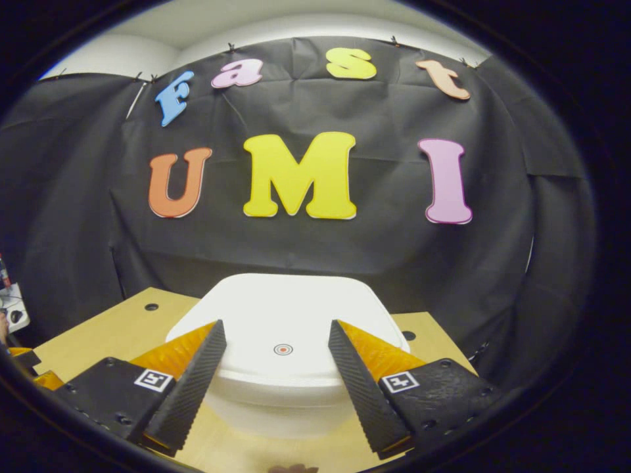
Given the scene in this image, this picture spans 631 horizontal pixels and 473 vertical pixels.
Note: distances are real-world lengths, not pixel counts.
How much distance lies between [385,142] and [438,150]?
0.592ft

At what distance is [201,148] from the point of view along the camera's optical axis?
625 mm

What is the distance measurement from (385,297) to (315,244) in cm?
30.9

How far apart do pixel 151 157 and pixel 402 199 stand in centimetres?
98.4

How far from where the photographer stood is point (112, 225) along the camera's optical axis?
0.629 meters

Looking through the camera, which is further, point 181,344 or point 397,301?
point 397,301

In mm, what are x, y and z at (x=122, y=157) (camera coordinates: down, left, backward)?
(-445, 874, -598)

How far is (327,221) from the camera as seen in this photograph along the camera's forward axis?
63.3 centimetres

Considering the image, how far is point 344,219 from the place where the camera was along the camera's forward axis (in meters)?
0.623

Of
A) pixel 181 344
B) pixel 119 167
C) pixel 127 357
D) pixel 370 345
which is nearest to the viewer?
pixel 181 344

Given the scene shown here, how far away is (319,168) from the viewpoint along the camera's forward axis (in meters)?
0.611

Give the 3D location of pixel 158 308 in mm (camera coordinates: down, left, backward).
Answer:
(292, 544, -549)

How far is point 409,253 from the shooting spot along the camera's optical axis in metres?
0.600

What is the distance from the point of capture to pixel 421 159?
21.76 inches

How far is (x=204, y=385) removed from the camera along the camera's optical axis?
2.90 inches

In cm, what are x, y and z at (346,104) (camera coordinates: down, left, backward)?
(-50.2, -12.8, -57.5)

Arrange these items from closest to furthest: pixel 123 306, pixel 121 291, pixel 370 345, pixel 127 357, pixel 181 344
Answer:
pixel 181 344, pixel 370 345, pixel 127 357, pixel 123 306, pixel 121 291

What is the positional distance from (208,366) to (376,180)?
0.624 m

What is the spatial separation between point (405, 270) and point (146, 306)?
906 millimetres

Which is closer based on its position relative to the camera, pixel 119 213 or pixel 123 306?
pixel 123 306

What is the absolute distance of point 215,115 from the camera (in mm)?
613

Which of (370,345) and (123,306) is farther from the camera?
(123,306)

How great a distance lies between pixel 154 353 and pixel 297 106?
78.6 centimetres
